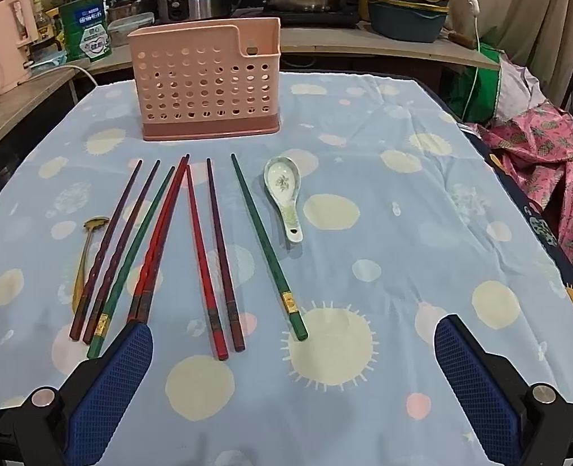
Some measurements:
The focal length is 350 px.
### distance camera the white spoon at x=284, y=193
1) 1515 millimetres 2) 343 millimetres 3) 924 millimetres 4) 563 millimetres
2)

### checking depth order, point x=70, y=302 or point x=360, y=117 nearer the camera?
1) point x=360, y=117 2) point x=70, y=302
2)

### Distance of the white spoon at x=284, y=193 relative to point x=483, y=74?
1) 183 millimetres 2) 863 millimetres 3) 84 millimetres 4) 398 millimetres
2)

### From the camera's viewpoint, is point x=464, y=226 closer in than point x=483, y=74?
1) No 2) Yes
2)

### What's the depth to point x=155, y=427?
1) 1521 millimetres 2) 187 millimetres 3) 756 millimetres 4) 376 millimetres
2)

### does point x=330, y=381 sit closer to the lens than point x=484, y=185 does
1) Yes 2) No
1)

